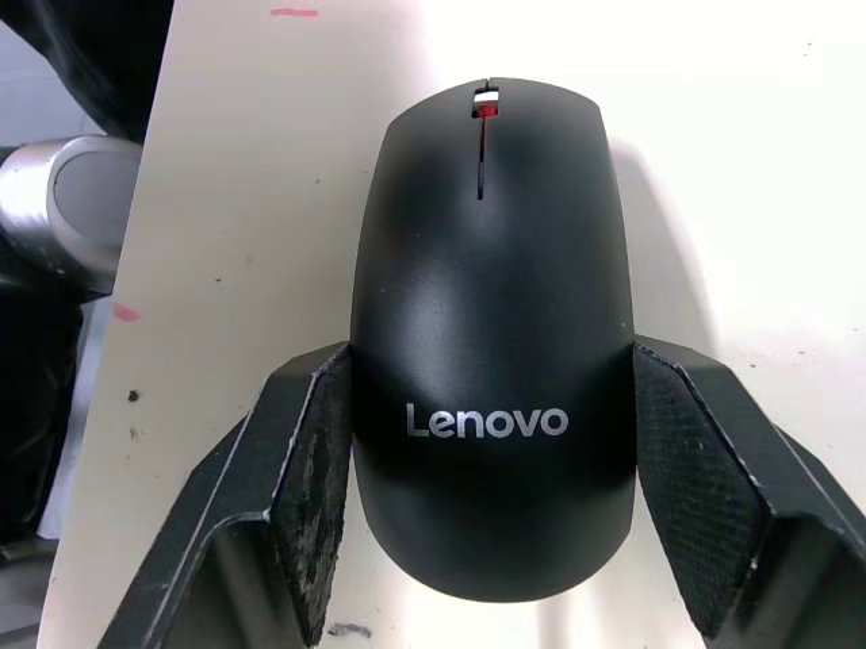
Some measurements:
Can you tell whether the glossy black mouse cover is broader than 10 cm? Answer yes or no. no
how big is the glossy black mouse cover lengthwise 10.0 cm
